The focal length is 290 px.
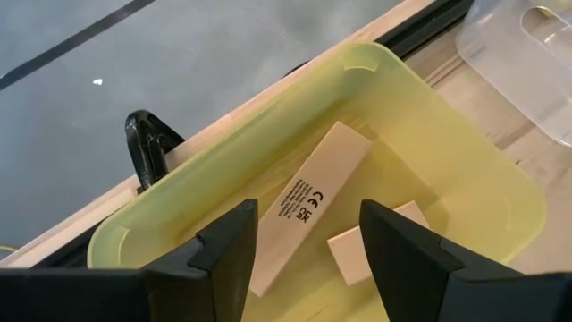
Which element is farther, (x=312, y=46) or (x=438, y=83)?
(x=312, y=46)

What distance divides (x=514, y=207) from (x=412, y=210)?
0.05 meters

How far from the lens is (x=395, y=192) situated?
0.20m

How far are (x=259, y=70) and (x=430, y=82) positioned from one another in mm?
1113

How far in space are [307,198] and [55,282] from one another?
15.3 cm

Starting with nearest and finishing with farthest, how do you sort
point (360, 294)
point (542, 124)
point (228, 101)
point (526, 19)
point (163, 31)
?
1. point (360, 294)
2. point (542, 124)
3. point (526, 19)
4. point (228, 101)
5. point (163, 31)

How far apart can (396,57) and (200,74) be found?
1.25 m

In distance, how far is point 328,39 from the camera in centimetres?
126.2

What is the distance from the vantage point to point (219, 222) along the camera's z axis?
0.08m

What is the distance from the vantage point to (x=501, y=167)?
136 millimetres

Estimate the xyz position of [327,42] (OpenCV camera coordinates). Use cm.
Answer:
(17.3, -52.9, 125.9)

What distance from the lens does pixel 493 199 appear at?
15.0cm

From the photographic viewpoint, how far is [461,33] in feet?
0.71

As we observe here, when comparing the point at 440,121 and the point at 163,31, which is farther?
the point at 163,31

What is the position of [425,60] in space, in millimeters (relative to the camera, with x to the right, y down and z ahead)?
(107, -80, 223)

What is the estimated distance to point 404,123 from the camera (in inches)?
7.06

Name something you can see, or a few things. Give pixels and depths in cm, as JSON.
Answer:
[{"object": "small tan block", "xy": [349, 257], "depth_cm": 17.0}, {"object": "long tan bar", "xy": [307, 206], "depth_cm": 18.1}]

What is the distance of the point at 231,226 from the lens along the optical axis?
8.0 cm
